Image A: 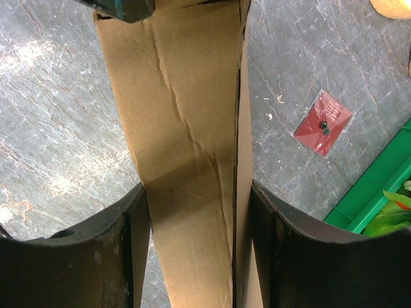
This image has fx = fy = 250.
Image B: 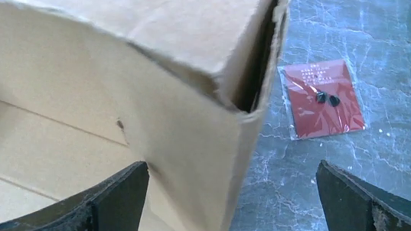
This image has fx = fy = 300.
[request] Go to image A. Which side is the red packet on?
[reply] Right
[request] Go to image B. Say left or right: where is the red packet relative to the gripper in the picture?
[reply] Right
